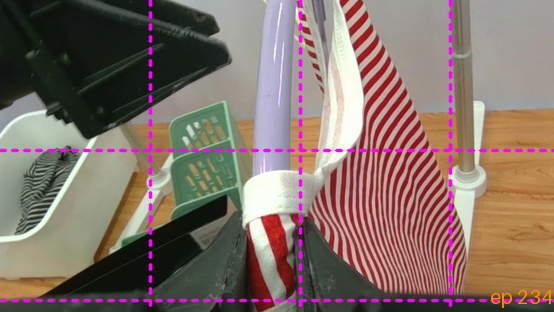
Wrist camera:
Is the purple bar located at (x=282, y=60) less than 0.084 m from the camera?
No.
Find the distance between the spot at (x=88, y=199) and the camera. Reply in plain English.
Somewhere near 0.783 m.
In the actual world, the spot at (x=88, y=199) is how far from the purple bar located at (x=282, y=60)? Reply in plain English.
Straight line: 0.731 m.
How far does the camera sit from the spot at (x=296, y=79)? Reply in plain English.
Roughly 0.888 m.
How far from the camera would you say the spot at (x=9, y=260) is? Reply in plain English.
Approximately 0.748 m.
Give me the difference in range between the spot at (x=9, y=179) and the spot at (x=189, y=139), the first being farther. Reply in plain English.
Around 0.309 m, I think.
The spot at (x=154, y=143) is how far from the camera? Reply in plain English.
It's about 1.037 m away.
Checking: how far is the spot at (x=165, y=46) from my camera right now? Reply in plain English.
Approximately 0.222 m.
